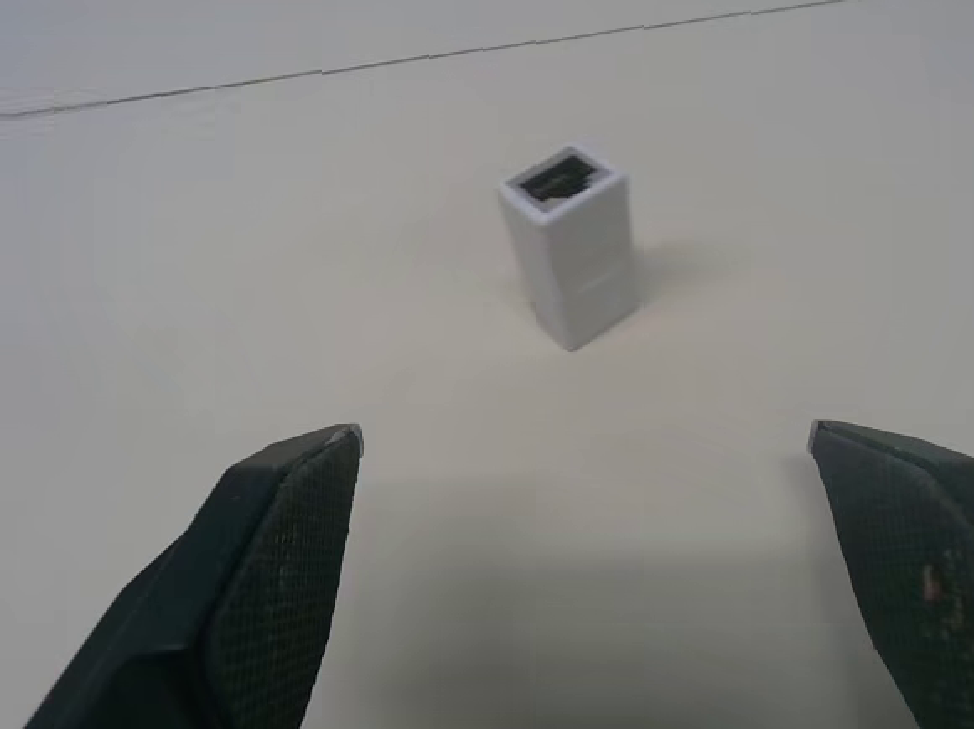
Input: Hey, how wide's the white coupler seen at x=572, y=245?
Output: 2.3 cm wide.
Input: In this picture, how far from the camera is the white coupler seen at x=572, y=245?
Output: 12.0 cm, roughly.
